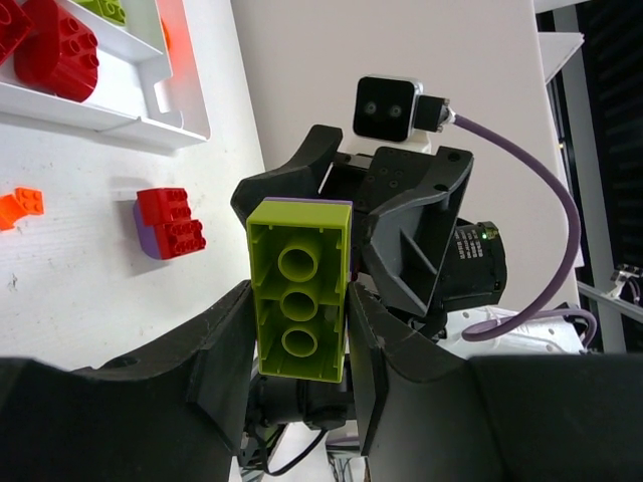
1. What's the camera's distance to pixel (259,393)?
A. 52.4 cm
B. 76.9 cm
A
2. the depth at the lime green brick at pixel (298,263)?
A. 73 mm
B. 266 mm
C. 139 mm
C
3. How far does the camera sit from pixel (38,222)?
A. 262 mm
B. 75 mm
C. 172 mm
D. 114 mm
A
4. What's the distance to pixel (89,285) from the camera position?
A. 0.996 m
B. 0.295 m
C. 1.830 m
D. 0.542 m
B
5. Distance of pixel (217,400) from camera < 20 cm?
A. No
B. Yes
B
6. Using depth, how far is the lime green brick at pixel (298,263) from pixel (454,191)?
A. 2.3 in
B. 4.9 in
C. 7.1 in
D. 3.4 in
B
